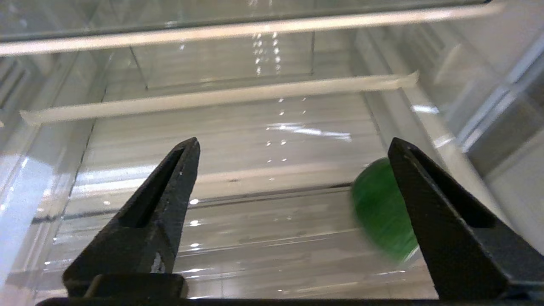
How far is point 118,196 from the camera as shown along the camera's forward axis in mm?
339
